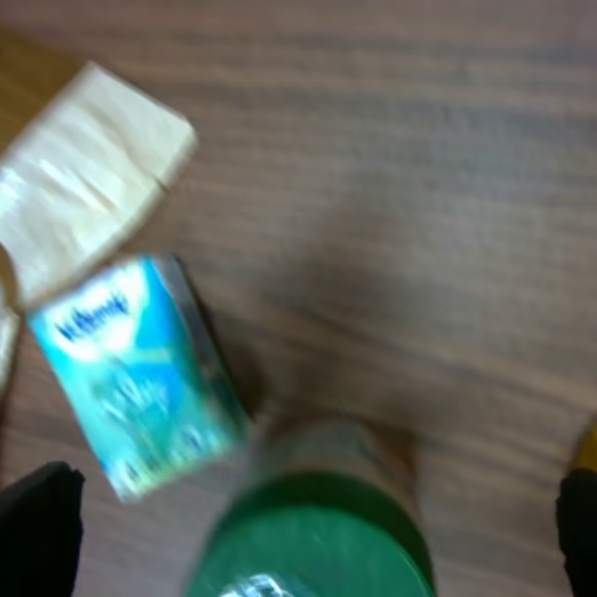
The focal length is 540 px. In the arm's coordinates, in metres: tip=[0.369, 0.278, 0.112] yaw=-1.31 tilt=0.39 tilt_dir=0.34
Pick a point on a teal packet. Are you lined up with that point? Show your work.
Teal packet: pixel (123, 337)
Spot straight below the gripper: (344, 372)
Offset right in the image ≈ -0.077 m
Offset up in the image ≈ 0.017 m
Image right, in the arm's axes = (cos(yaw), sin(yaw)) = (cos(-1.31), sin(-1.31)) = (0.258, -0.966)
Image up, in the arm's axes = (-sin(yaw), cos(yaw)) = (0.966, 0.258)
Move = offset right * image right + offset up * image up = -0.077 * (0.258, -0.966) + 0.017 * (0.966, 0.258) = (-0.003, 0.079) m
Target = tip + move = (0.369, 0.278) + (-0.003, 0.079) = (0.366, 0.357) m
Length of the move = sqrt((-0.003)^2 + 0.079^2) = 0.079 m
Lined up (within 0.02 m)? 0.079 >= 0.02, so no
